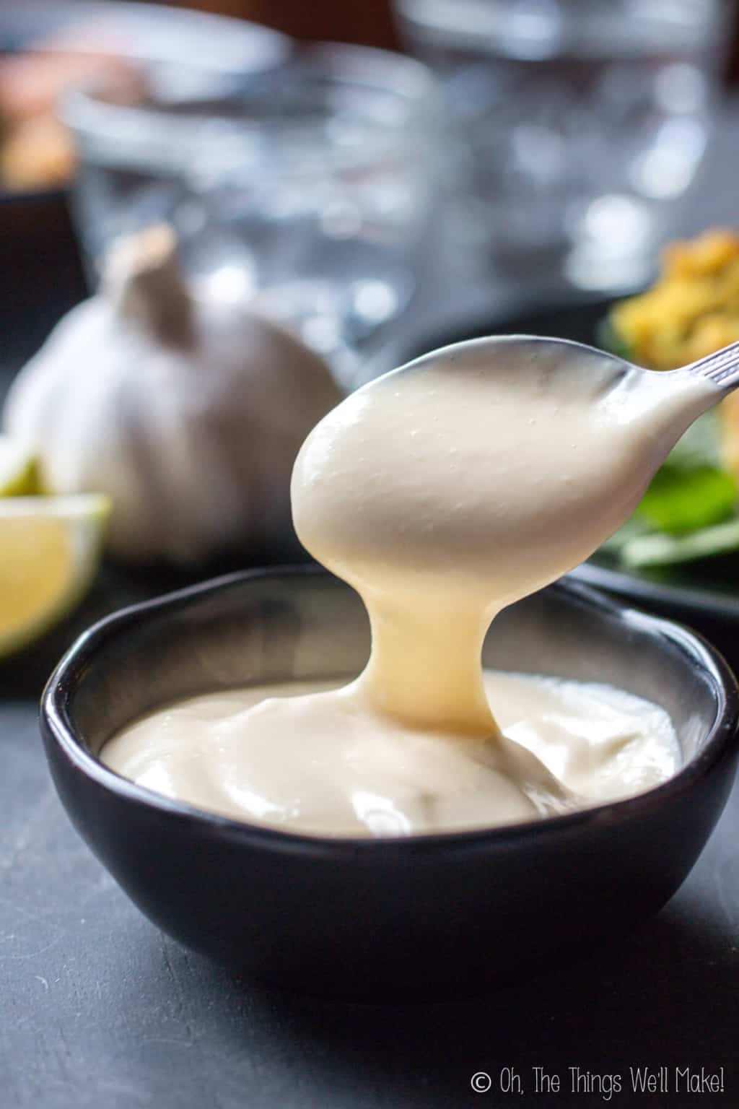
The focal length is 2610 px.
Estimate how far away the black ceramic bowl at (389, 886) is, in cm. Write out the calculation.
Opposite edges: (39, 720), (738, 769)
Actual size ≈ 8.4 cm
Apparent size = √((738 - 39)² + (769 - 720)²) = 701 px
Depth = focal length × actual size / apparent size = 2610 × 8.4 / 701 = 31.3 cm
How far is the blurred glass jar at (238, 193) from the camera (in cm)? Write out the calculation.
Opposite edges: (76, 209), (436, 209)
Actual size ≈ 6.9 cm
Apparent size = 436 - 76 = 360 px
Depth = focal length × actual size / apparent size = 2610 × 6.9 / 360 = 50.0 cm
